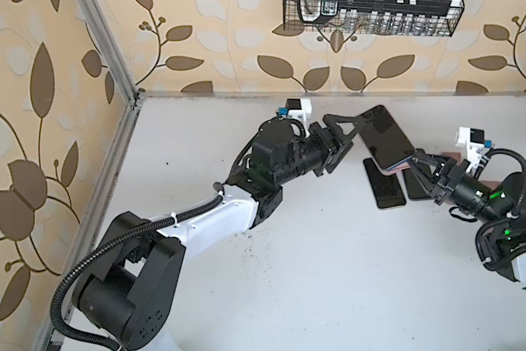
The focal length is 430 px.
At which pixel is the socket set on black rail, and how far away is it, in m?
(384, 3), 0.838 m
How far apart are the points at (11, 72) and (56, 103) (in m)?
0.131
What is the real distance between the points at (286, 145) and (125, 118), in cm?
76.6
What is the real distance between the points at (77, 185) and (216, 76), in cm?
45.7
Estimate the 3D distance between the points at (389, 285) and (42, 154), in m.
0.758
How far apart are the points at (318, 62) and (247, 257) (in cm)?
55.0
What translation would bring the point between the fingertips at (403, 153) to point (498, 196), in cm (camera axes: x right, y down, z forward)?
11.3, 6.0, -13.2
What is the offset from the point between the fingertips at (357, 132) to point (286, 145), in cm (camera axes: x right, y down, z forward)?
-12.7, 2.3, -14.5
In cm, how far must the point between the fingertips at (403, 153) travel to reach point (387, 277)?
28.7
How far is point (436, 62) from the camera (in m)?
1.173
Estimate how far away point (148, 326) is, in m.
0.474
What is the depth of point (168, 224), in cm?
51.6
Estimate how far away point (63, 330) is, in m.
0.449
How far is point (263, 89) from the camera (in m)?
1.251
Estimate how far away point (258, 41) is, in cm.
112.3
